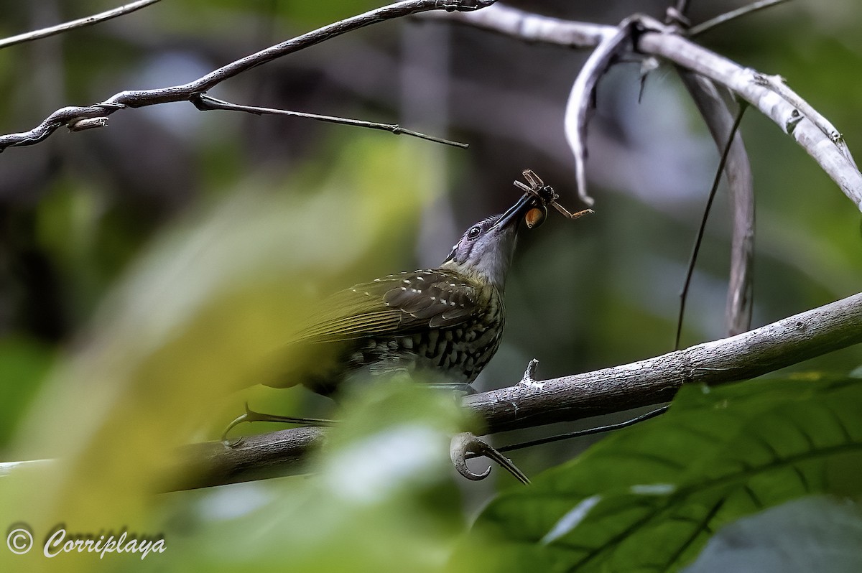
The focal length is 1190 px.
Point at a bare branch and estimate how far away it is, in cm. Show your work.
Location: (372, 125)
Edges: (191, 99), (468, 146)
Span in the image = √((468 − 191)² + (146 − 99)²) = 281 px
Physical span ≈ 10.1 cm
Distance from the camera = focal length × physical span / span in the image = 1190 × 10.1 / 281 = 42.8 cm
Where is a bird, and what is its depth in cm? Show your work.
Location: (414, 317)
Edges: (223, 436), (579, 214)
Span in the image = √((579 − 223)² + (436 − 214)²) = 420 px
Physical span ≈ 18.7 cm
Distance from the camera = focal length × physical span / span in the image = 1190 × 18.7 / 420 = 53.0 cm
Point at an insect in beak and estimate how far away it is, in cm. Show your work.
Location: (543, 199)
Edges: (516, 181), (572, 220)
Span in the image = √((572 − 516)² + (220 − 181)²) = 68 px
Physical span ≈ 2.9 cm
Distance from the camera = focal length × physical span / span in the image = 1190 × 2.9 / 68 = 50.8 cm
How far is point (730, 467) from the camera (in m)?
0.391
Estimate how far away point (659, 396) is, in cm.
45.3
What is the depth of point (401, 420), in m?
0.327
